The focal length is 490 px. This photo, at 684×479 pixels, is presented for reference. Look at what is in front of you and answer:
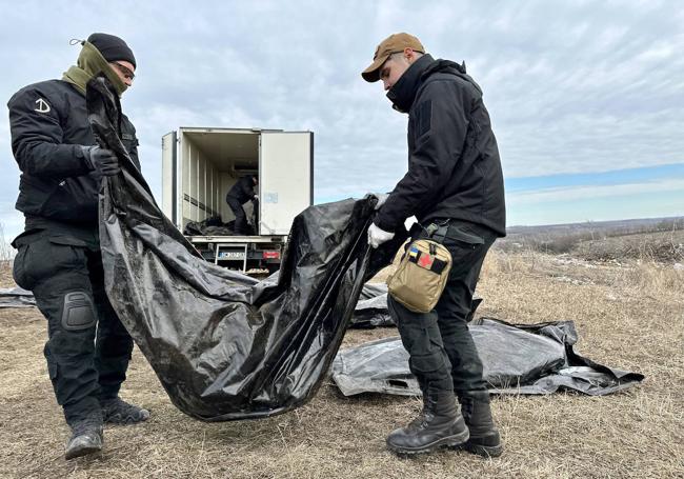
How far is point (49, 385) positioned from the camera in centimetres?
326

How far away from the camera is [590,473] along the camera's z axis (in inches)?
79.6

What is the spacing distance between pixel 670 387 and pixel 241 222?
798 cm

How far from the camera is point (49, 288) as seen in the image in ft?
7.11

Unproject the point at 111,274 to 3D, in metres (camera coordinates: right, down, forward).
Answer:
(-1.02, 0.15, 2.16)

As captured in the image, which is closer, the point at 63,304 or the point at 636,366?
the point at 63,304

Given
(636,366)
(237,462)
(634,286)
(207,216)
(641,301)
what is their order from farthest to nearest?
1. (207,216)
2. (634,286)
3. (641,301)
4. (636,366)
5. (237,462)

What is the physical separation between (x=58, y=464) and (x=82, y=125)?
5.01 ft

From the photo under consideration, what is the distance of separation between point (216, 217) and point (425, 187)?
9.24 metres

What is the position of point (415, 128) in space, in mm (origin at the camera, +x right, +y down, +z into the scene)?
(323, -488, 2166)

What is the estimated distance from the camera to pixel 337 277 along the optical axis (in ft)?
7.74

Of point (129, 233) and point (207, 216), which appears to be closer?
point (129, 233)

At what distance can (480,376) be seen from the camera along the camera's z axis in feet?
7.48

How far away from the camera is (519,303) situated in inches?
245

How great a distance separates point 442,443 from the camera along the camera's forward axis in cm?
212

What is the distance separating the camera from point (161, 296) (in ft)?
7.16

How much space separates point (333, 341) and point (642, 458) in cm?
145

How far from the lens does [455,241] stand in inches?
82.7

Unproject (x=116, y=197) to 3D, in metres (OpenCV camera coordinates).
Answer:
(-1.04, -0.19, 2.26)

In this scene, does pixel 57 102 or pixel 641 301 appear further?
pixel 641 301

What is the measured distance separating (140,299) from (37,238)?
0.56m

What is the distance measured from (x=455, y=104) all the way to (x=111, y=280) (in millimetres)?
1671

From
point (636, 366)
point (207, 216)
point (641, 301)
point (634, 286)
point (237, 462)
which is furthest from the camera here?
point (207, 216)
